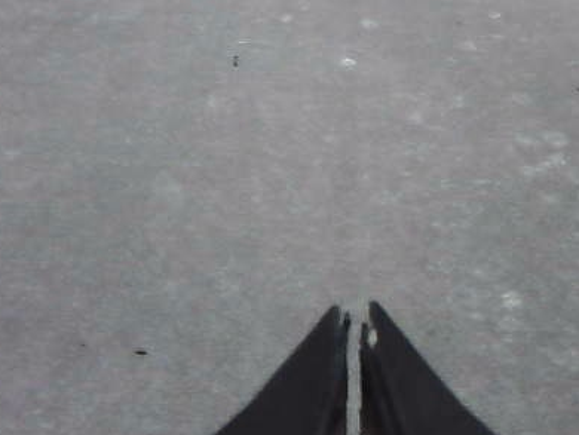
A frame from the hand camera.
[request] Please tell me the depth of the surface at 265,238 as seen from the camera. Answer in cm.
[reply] 31.5 cm
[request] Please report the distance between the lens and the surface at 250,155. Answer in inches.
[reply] 14.5 in
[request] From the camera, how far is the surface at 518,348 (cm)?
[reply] 26.8 cm
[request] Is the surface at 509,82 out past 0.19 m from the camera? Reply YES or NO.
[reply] YES
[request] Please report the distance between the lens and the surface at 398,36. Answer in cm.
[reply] 50.6 cm
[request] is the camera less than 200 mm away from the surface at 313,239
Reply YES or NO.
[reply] NO
